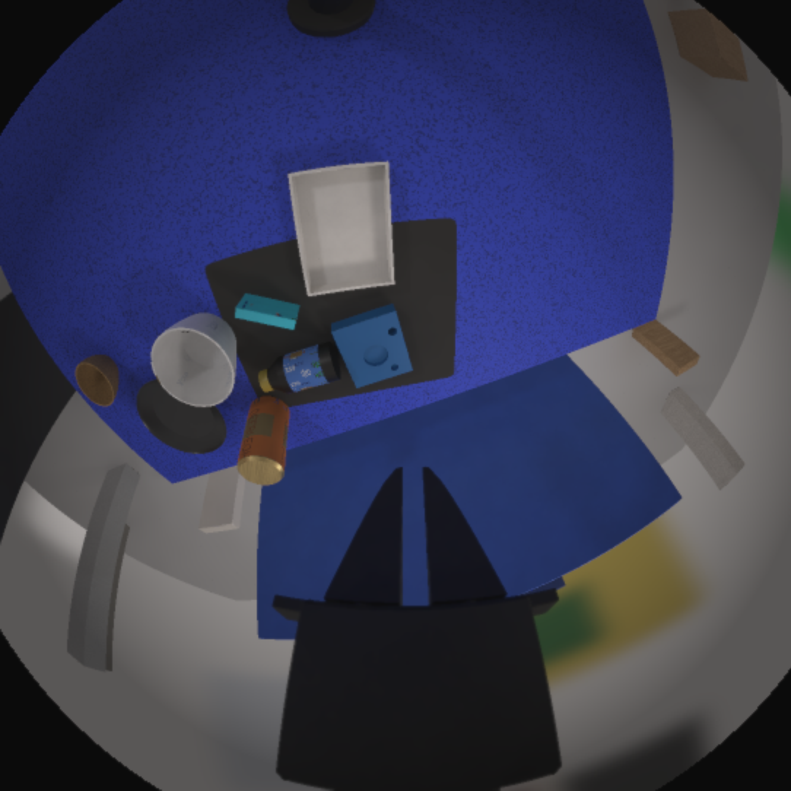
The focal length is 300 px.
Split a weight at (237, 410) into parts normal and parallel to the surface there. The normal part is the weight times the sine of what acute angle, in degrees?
90
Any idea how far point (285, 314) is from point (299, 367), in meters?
0.07
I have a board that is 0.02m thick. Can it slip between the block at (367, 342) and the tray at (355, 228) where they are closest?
Yes
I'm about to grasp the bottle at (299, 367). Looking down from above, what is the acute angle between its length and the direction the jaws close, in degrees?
8
